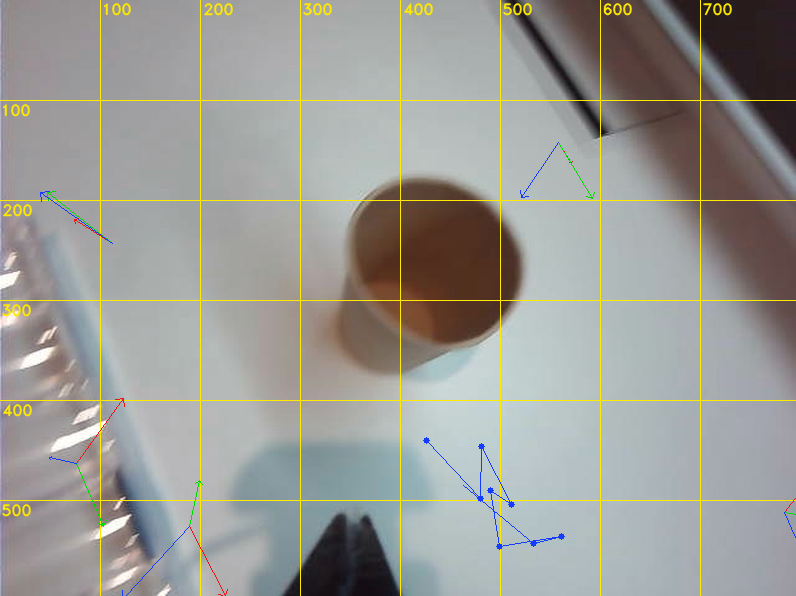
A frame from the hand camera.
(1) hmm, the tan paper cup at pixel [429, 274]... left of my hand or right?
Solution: right
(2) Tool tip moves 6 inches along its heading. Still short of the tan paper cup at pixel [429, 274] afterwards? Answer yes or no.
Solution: yes
